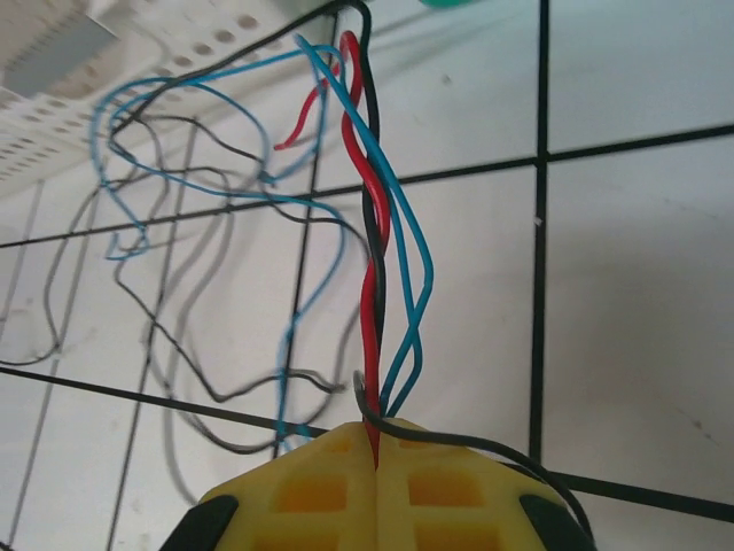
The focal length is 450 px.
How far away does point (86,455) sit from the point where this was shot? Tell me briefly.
Estimated at 9.9in.
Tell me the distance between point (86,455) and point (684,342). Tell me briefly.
11.3in
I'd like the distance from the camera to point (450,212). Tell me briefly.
About 6.5in from the camera.
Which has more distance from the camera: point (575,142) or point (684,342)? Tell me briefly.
The more distant is point (575,142).
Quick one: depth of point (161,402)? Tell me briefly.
Close to 9.0in.
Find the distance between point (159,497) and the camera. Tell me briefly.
Roughly 8.3in.
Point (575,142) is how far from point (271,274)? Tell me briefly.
Just about 5.3in.
